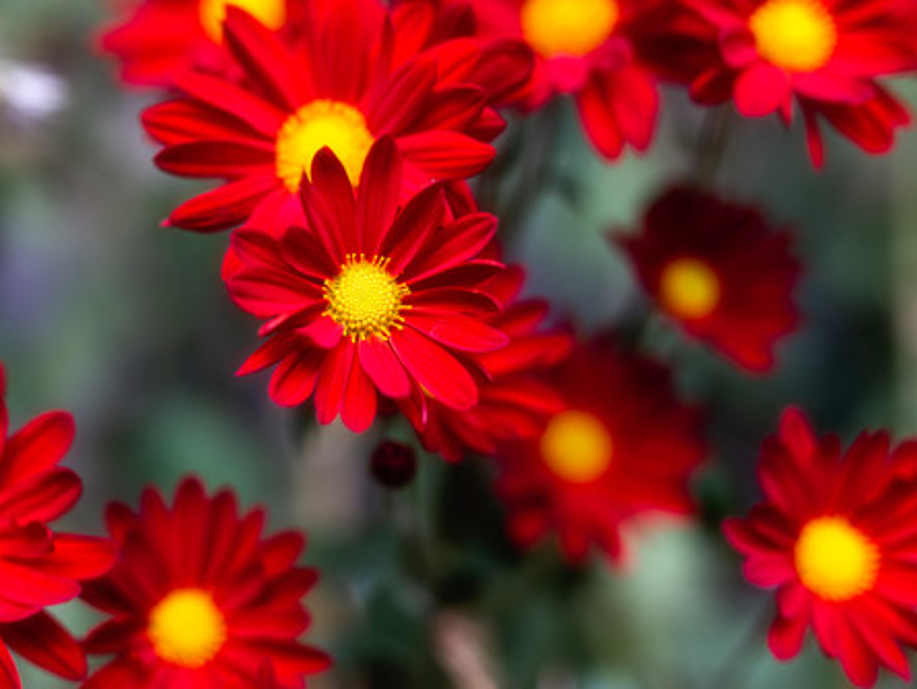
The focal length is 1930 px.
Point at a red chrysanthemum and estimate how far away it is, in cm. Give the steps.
Location: (322, 112)
Edges: (157, 157), (479, 62)
Span in the image = √((479 − 157)² + (157 − 62)²) = 336 px
Physical span ≈ 5.3 cm
Depth = focal length × physical span ÷ span in the image = 1930 × 5.3 ÷ 336 = 30.4 cm
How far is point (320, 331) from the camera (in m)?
0.283
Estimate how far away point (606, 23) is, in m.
0.333
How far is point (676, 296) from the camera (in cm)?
37.5
